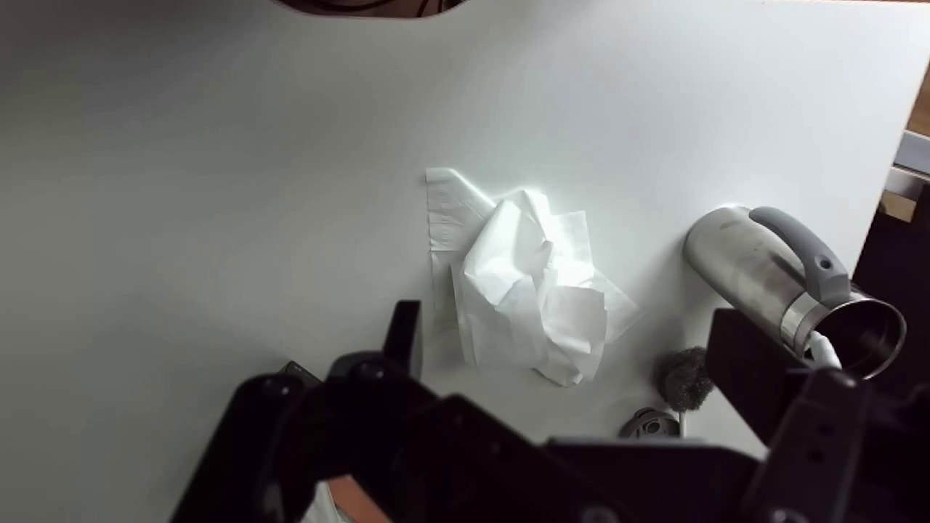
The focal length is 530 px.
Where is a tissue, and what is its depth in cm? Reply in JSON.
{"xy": [540, 311], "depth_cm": 57.4}
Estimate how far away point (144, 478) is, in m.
0.779
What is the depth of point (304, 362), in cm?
71.0
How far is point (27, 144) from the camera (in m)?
0.585
